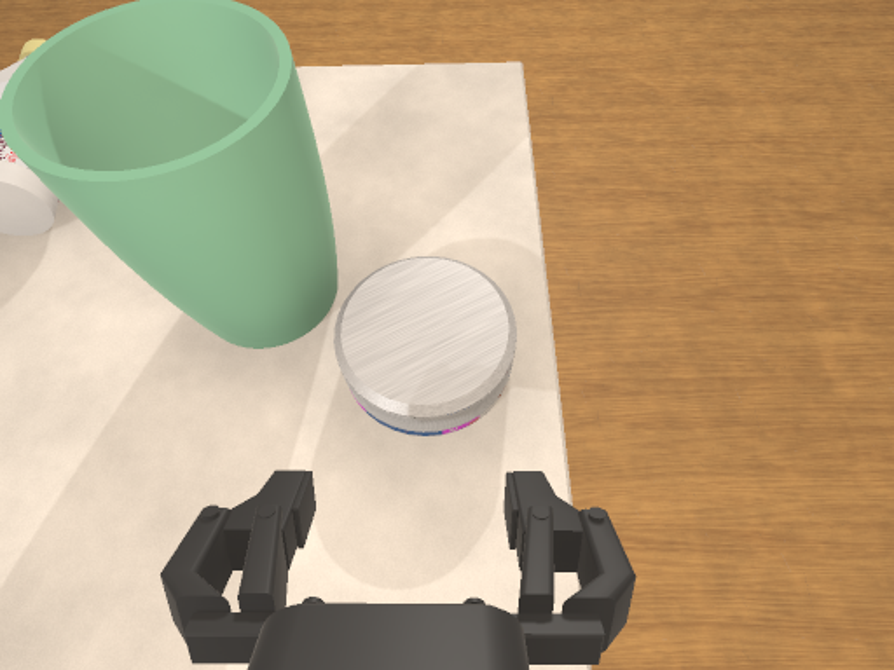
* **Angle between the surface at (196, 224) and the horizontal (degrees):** 89
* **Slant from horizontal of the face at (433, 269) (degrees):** 0
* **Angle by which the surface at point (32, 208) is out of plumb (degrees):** 0
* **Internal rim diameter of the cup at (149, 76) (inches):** 3.5
